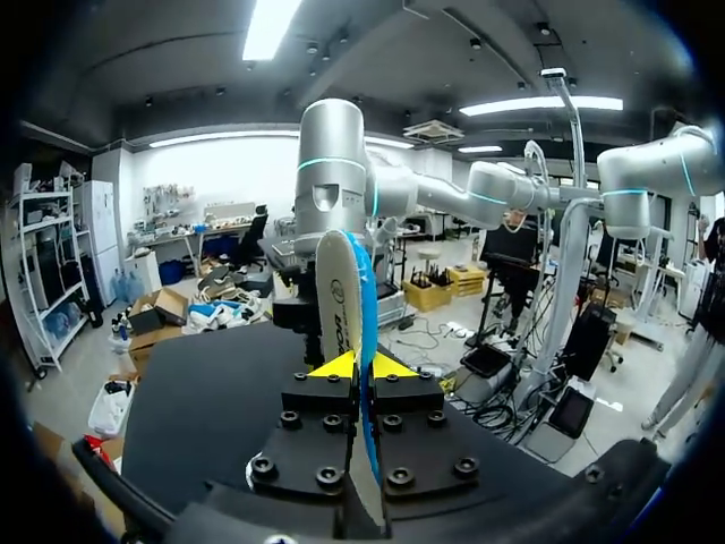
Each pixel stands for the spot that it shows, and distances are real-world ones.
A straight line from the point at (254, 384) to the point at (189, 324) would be ninety-six centimetres long.
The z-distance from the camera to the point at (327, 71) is two hundred forty-seven centimetres.
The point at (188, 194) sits three hundred fifty-one centimetres from the camera.
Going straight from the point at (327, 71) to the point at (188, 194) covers three hundred thirty centimetres.
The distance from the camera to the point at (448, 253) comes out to four hundred seventy-one centimetres.
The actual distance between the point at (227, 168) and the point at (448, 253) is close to four hundred seventy-three centimetres.
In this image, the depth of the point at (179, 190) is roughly three hundred thirty-nine centimetres.
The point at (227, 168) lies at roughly three hundred seventy-eight centimetres from the camera.
